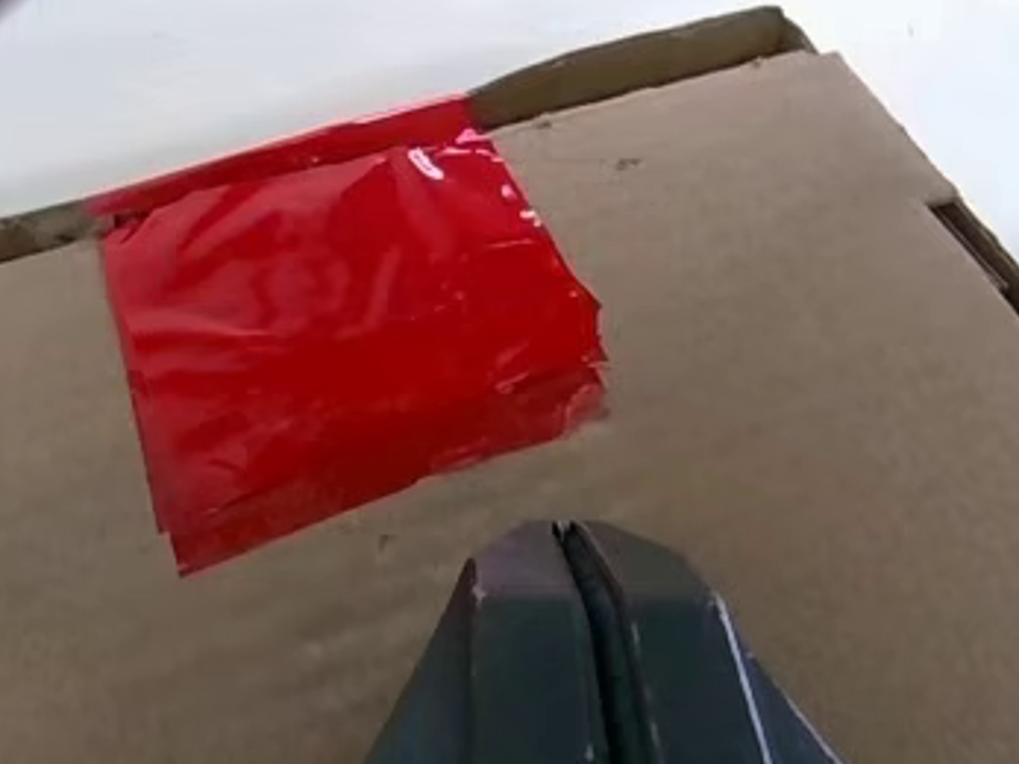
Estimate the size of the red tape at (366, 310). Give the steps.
Real span ~ 4.7 cm
Edges: (131, 389), (555, 248)
Apparent span = sqrt((555 - 131)**2 + (389 - 248)**2) = 447 px
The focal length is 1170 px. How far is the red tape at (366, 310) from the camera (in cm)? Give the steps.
Distance from the camera = focal length * real span / apparent span = 1170 * 4.7 / 447 = 12.3 cm
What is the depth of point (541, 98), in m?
0.155
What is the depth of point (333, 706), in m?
0.098
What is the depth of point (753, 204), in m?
0.128
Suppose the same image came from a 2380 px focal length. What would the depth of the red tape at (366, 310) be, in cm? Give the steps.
Distance from the camera = focal length * real span / apparent span = 2380 * 4.7 / 447 = 25.0 cm
